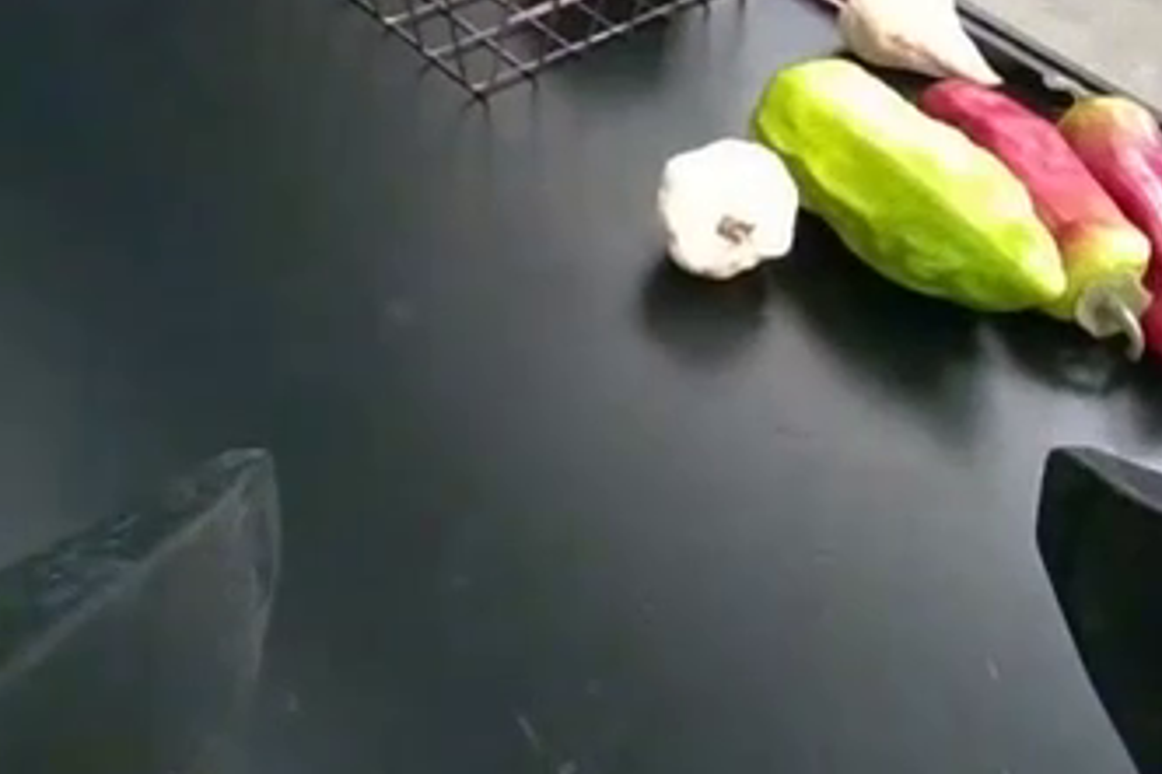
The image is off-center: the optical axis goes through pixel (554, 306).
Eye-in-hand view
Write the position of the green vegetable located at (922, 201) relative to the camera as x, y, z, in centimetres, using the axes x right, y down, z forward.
[11.1, -3.2, 36.0]
